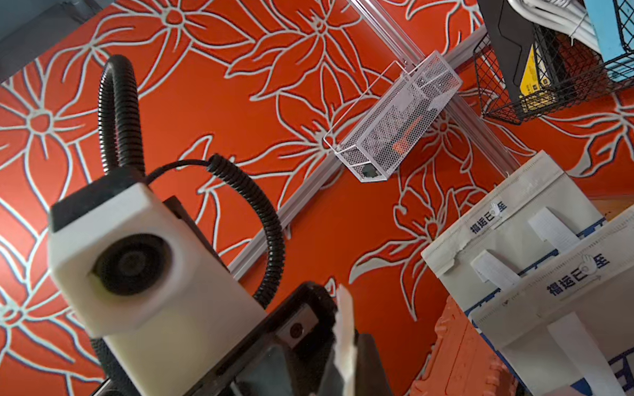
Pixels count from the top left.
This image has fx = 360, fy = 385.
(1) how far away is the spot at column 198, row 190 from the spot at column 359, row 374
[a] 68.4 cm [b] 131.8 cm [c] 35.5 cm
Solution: a
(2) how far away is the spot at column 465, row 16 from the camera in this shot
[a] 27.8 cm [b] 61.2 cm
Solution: b
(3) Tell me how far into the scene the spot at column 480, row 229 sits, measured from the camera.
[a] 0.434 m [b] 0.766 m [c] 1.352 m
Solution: a
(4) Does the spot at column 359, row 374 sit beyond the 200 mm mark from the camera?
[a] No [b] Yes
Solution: a
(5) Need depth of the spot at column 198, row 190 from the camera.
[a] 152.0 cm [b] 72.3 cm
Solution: b
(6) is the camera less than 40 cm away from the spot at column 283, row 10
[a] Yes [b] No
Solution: b
